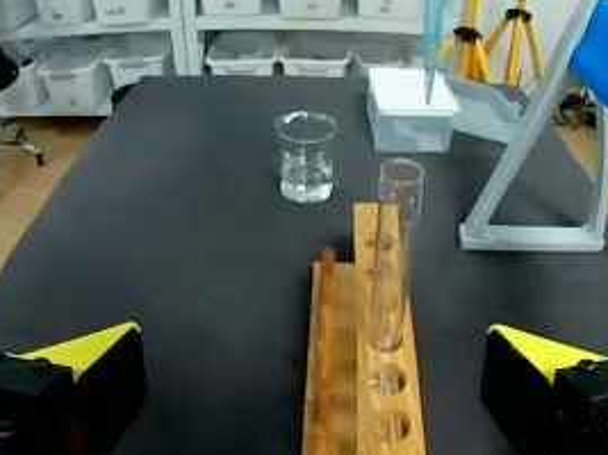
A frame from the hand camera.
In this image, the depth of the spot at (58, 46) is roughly 2.1 metres.
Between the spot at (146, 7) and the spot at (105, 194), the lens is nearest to the spot at (105, 194).
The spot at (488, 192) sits 0.4 metres from the camera.
